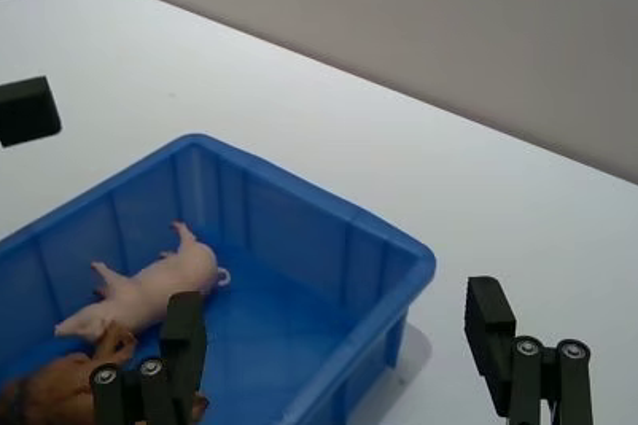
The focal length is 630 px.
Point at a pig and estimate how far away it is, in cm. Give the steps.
Position in the image: (134, 301)
Edge pixels: (54, 328), (212, 249)
Span in the image = √((212 − 54)² + (328 − 249)²) = 177 px
Actual span ≈ 9.2 cm
Depth = focal length × actual span ÷ span in the image = 630 × 9.2 ÷ 177 = 32.7 cm
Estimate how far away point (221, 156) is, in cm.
37.5
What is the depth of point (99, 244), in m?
0.35
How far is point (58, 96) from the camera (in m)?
0.56
